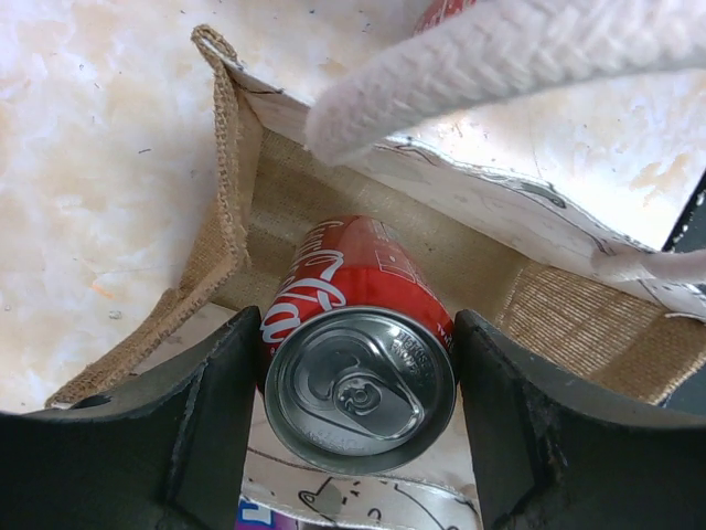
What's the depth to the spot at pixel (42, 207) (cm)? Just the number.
25.6
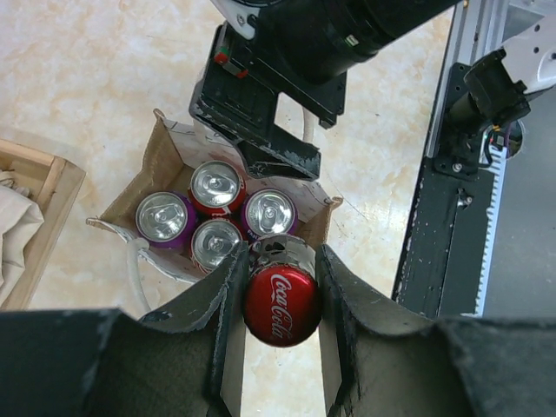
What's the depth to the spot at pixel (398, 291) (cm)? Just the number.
48.3
